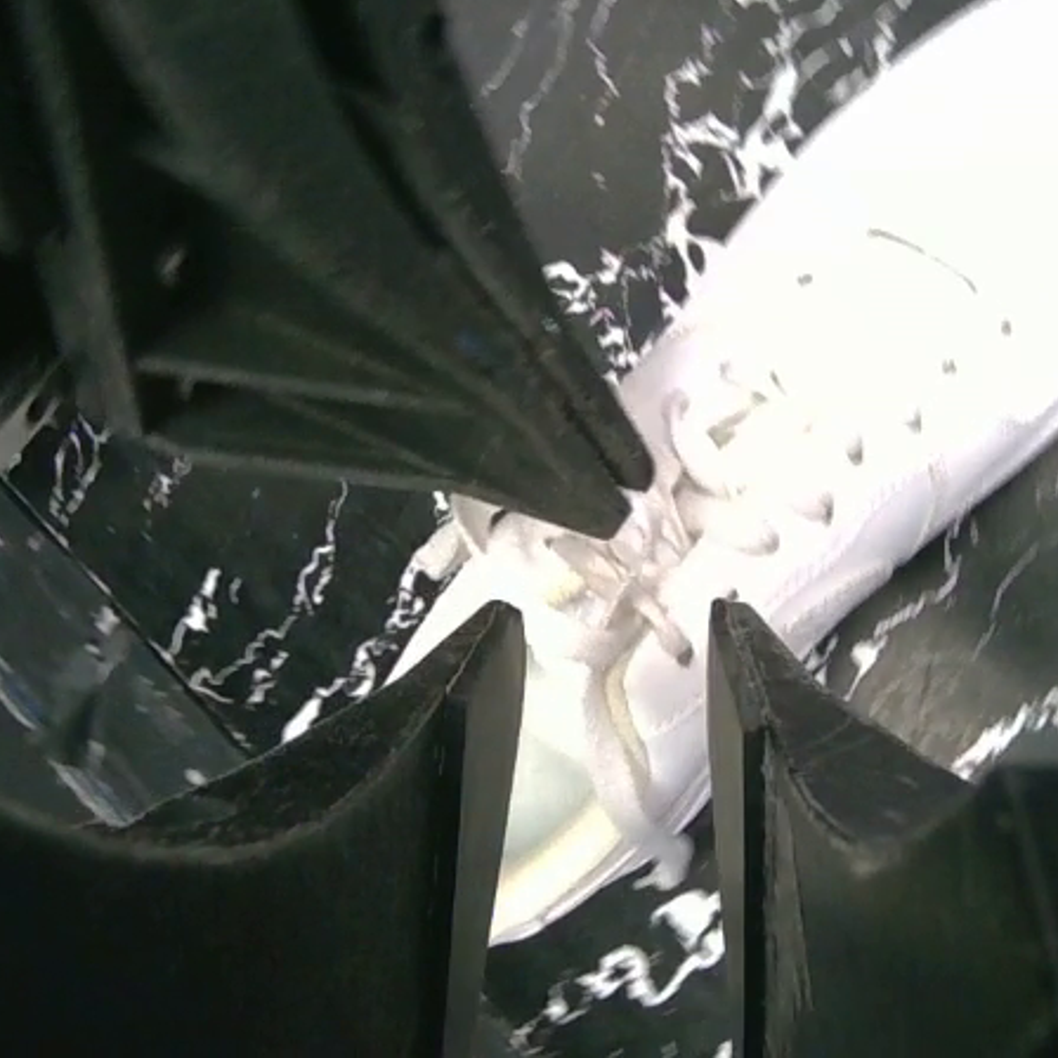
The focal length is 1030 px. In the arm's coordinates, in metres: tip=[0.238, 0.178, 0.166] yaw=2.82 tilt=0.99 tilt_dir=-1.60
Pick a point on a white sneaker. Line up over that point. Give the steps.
White sneaker: at (936, 291)
Where the gripper would land: (853, 590)
Offset right in the picture ≈ 0.036 m
Offset up in the picture ≈ 0.064 m
Picture right, in the arm's axes = (cos(yaw), sin(yaw)) = (cos(2.82), sin(2.82)) = (-0.949, 0.316)
Picture up, in the arm's axes = (-sin(yaw), cos(yaw)) = (-0.316, -0.949)
Move = offset right × picture right + offset up × picture up = 0.036 × (-0.949, 0.316) + 0.064 × (-0.316, -0.949) = (-0.054, -0.049) m
New position = tip + move = (0.238, 0.178) + (-0.054, -0.049) = (0.184, 0.129) m
Length of the move = √((-0.054)² + (-0.049)²) = 0.073 m
Lined up before moving (within 0.02 m)? 0.073 ≥ 0.02, so no
